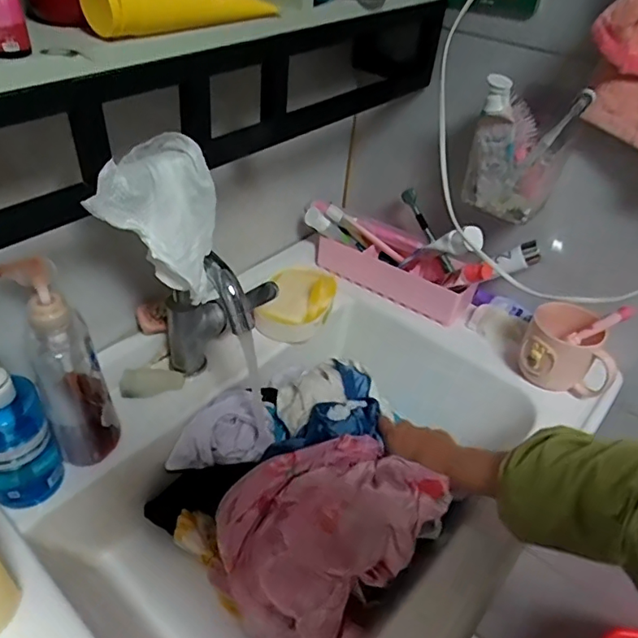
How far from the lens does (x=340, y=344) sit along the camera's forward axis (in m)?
0.80

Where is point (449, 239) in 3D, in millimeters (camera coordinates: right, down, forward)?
(163, -99, 681)

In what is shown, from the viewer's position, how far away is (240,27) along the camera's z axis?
43.7 cm

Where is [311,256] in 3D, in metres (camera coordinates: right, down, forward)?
(-0.013, -0.100, 0.864)

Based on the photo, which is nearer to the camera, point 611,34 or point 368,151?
point 611,34

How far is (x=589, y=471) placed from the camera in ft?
1.41

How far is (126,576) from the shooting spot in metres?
0.59

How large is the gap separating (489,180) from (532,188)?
0.168 ft

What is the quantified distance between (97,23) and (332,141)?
47.7 centimetres

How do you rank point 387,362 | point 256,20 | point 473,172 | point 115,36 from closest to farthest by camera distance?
point 115,36 → point 256,20 → point 473,172 → point 387,362

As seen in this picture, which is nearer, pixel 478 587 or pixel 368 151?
pixel 478 587

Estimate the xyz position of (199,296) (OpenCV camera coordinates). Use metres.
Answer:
(-0.116, -0.022, 0.513)

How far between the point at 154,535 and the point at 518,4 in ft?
2.34

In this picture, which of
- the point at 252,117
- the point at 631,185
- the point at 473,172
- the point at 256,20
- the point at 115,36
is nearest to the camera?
the point at 115,36

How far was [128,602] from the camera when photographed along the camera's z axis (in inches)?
22.00

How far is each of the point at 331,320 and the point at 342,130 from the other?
0.28 metres

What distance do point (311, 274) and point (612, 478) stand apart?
0.48 meters

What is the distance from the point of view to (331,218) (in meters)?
0.79

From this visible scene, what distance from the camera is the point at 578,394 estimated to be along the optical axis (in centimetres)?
68.2

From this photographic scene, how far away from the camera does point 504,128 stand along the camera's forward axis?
1.949 feet

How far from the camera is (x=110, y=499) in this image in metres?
0.60

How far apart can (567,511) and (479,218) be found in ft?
1.27

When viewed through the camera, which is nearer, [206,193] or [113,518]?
[206,193]
